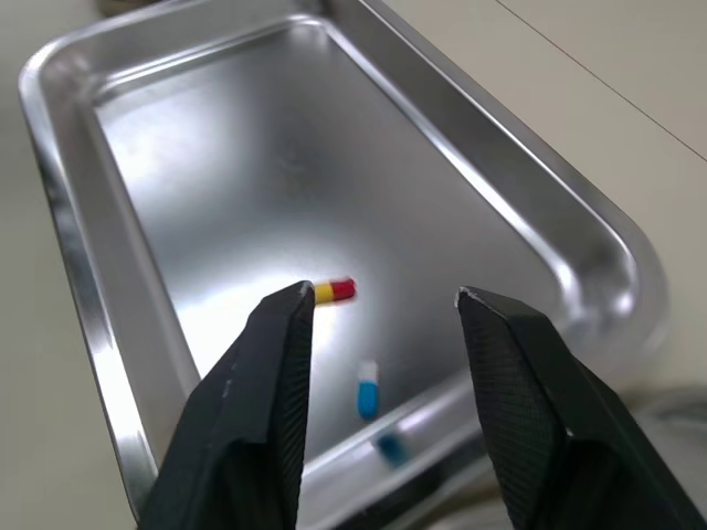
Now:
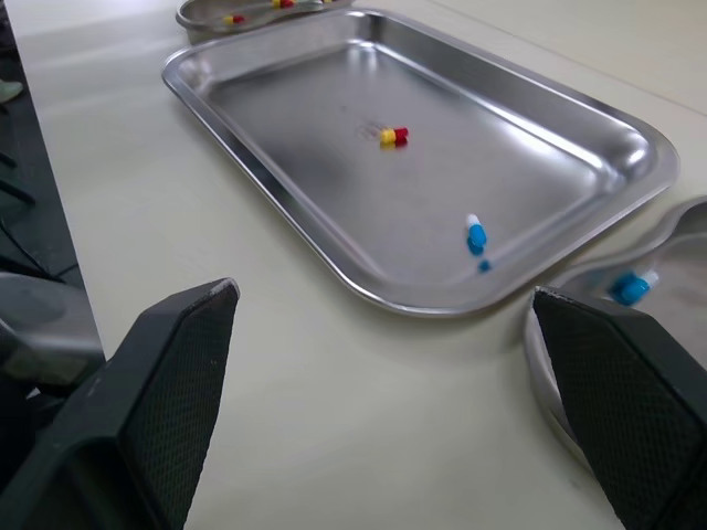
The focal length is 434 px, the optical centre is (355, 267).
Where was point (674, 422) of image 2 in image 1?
on the gripper
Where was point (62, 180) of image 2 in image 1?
out of view
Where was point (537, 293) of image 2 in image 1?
on the gripper
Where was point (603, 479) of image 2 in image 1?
on the gripper
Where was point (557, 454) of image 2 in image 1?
out of view
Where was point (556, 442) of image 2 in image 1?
out of view
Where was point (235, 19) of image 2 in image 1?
out of view
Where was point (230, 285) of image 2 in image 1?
on the gripper
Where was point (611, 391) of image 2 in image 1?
on the gripper
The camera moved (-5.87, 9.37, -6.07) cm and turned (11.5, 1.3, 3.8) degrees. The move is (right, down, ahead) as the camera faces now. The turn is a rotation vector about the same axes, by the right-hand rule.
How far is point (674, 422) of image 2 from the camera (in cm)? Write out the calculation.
In image 1: it moves with the camera, so can't triangulate
Estimated depth ~ 6.0 cm
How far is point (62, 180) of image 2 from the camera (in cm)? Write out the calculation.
In image 1: out of view, so can't triangulate
Estimated depth ~ 27.1 cm
